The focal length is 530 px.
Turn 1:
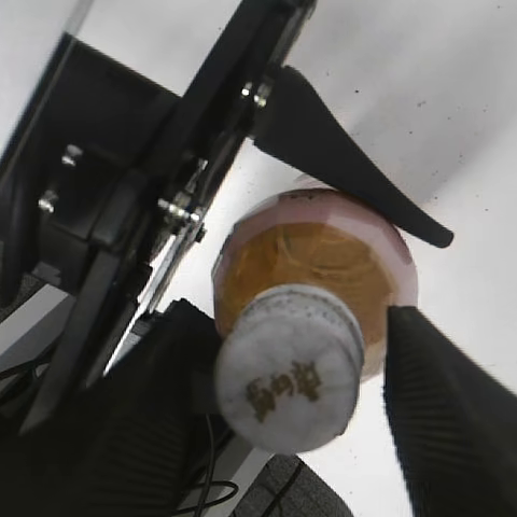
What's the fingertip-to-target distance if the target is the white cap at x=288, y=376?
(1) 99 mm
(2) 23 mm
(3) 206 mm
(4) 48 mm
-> (2) 23 mm
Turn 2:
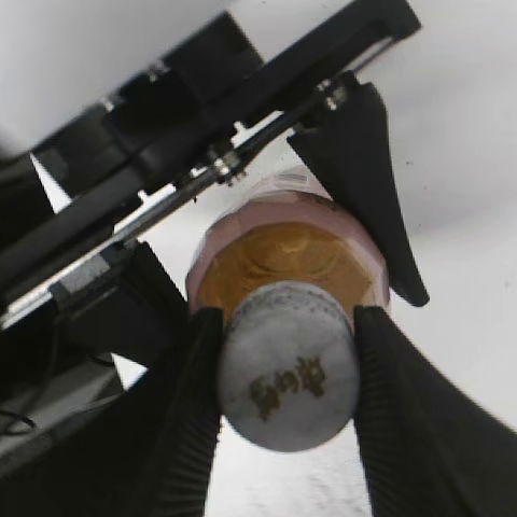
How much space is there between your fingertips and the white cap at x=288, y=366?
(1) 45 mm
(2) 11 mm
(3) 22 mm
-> (3) 22 mm
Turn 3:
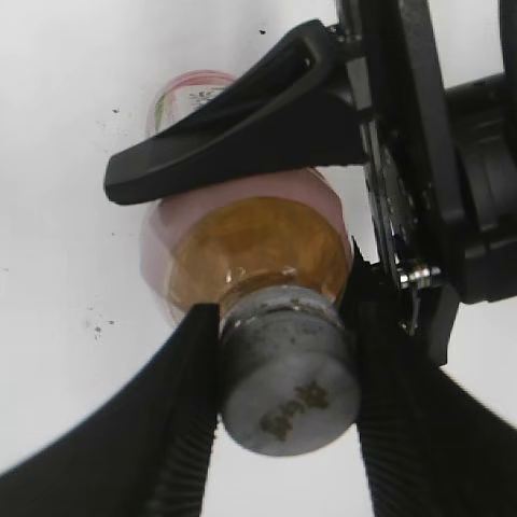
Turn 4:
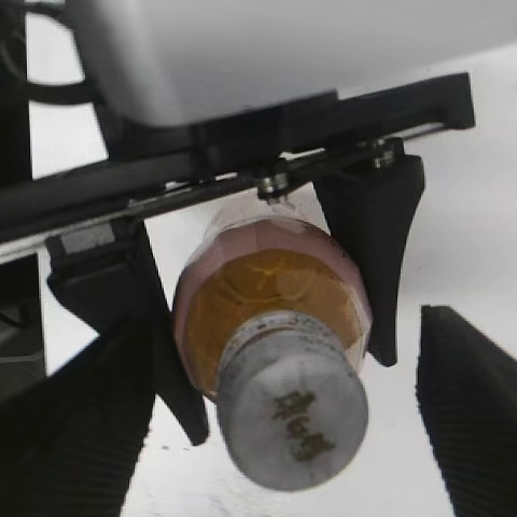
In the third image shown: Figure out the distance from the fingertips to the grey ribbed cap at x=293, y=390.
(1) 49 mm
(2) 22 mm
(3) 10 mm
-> (2) 22 mm
